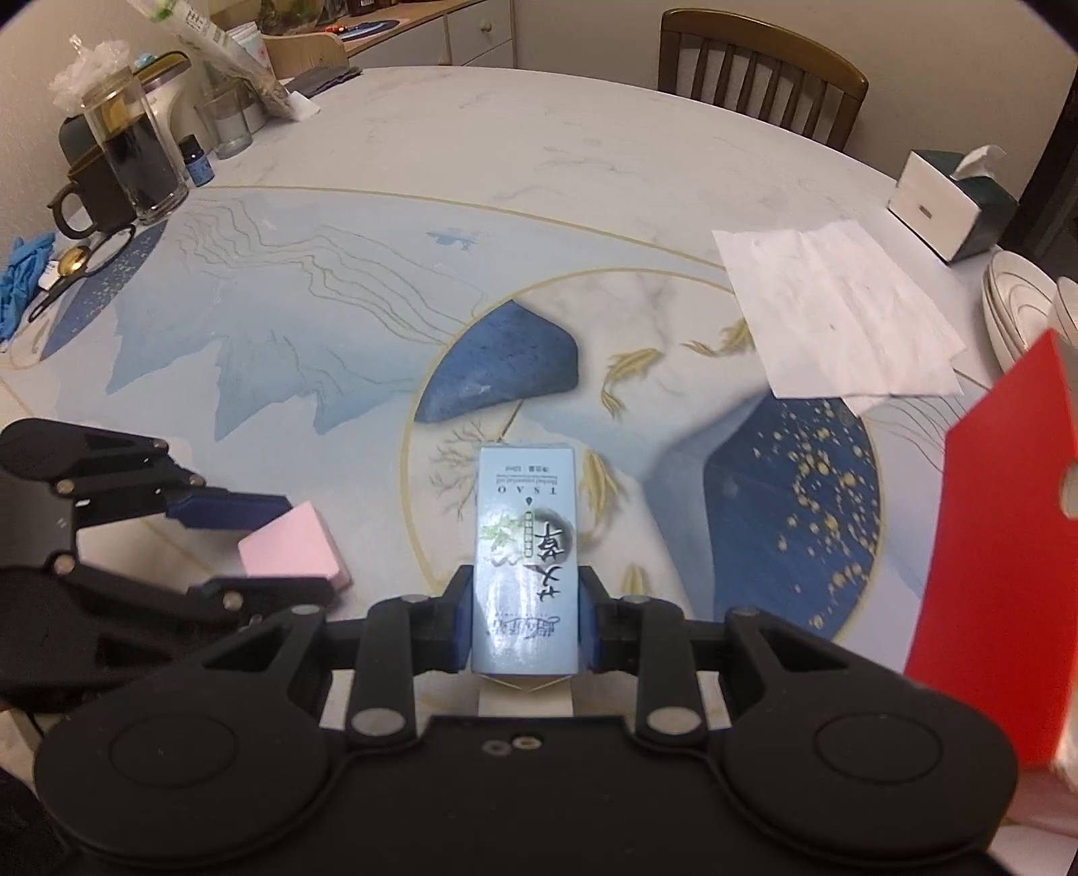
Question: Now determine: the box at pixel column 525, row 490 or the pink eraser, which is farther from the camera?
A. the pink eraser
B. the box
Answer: A

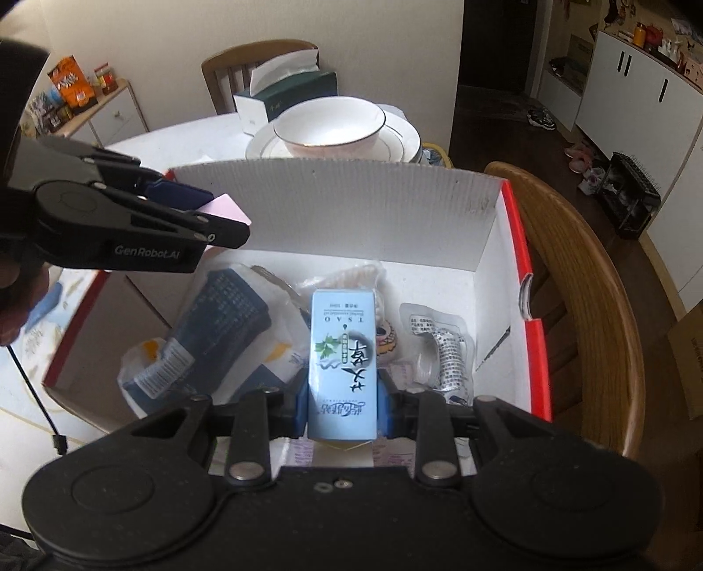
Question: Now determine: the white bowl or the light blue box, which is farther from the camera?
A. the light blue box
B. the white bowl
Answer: B

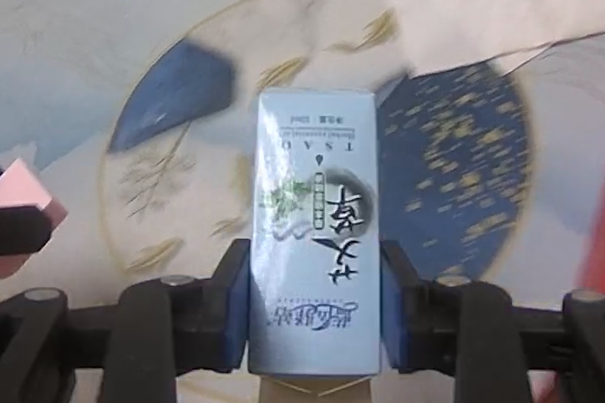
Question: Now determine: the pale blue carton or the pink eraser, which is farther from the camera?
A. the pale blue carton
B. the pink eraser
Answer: B

